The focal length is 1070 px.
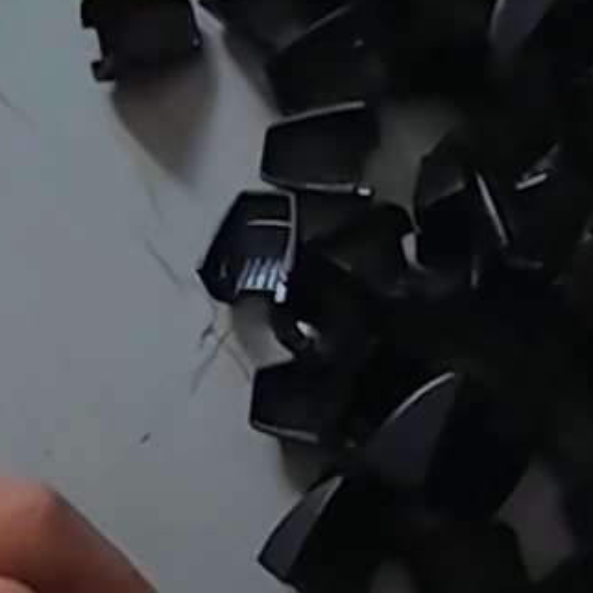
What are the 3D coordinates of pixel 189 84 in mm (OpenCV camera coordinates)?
(-22, -44, 221)

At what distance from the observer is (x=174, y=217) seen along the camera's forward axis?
21.8 centimetres

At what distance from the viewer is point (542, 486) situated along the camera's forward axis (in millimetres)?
207

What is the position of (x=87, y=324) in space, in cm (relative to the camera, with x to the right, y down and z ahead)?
(-4.2, 0.6, 21.3)

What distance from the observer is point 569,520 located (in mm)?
206

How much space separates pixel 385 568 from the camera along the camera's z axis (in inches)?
8.06

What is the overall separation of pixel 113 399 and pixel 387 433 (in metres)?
0.06

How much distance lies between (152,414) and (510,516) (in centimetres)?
7.1

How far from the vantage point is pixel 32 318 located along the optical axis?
0.700ft

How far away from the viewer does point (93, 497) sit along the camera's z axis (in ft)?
0.68

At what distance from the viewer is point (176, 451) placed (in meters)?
0.21

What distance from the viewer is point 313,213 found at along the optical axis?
0.21 meters

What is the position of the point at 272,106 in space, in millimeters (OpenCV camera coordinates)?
(-5, -39, 218)

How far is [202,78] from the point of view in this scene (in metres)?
0.22

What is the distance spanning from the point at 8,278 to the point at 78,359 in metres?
0.02

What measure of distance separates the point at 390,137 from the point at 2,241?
0.08 metres

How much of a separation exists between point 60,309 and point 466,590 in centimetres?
9.5

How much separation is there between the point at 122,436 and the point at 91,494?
12 mm
